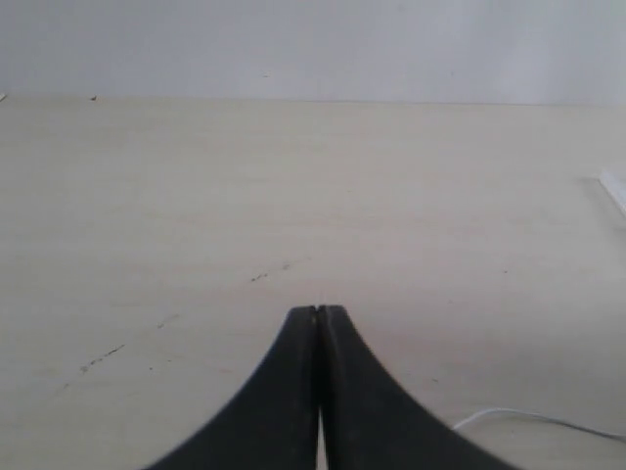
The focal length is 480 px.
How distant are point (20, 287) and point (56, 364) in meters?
0.088

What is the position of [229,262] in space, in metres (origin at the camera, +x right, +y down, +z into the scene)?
(-0.066, 0.040, 0.392)

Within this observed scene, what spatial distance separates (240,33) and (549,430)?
1.735ft

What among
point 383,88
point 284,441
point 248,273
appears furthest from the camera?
point 383,88

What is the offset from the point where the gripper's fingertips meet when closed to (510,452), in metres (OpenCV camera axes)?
(0.109, 0.101, 0.151)

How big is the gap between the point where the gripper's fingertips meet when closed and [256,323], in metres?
0.229

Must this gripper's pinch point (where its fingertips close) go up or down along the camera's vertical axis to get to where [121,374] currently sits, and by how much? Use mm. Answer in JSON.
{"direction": "down", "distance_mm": 69}

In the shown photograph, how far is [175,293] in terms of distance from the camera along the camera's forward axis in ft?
1.189

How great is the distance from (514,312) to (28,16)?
61.8 centimetres

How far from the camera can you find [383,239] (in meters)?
0.423

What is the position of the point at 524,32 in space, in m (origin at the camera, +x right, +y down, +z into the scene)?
(0.275, -0.232, 0.626)

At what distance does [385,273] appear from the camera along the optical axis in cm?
38.6

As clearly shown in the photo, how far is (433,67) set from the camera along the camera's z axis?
25.48 inches

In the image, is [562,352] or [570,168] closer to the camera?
[562,352]

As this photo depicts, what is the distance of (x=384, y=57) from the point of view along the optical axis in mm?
635

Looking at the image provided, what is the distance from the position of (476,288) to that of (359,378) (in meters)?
0.319

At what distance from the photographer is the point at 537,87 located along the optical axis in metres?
0.671

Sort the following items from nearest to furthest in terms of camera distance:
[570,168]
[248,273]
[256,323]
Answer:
[256,323] < [248,273] < [570,168]

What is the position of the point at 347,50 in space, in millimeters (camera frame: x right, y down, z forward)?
(48, -211, 626)

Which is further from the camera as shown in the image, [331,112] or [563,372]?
[331,112]

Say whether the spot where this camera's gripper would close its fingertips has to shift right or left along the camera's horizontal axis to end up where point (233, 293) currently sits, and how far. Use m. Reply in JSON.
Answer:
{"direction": "left", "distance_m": 0.060}

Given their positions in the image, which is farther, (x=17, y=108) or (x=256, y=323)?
(x=17, y=108)

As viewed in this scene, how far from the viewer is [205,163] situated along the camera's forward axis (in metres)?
0.522

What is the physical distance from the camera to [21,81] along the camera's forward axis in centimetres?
63.0

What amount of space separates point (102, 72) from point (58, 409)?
0.470 metres

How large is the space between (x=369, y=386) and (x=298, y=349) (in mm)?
18

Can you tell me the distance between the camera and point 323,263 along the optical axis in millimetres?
394
